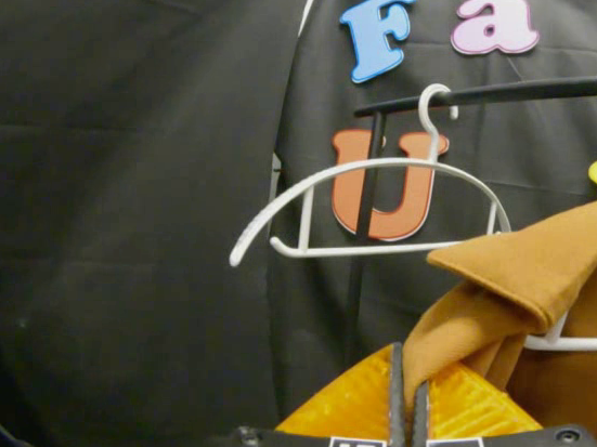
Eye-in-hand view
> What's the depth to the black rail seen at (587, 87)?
~15.2 centimetres
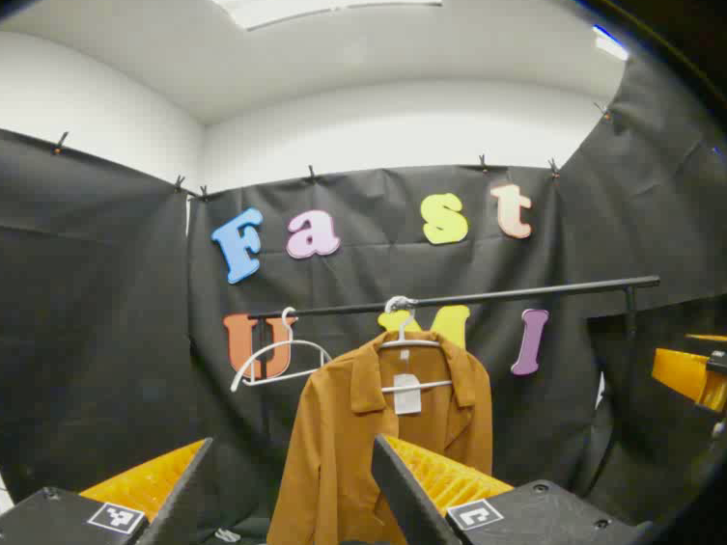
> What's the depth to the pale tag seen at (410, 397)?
~52.2 centimetres
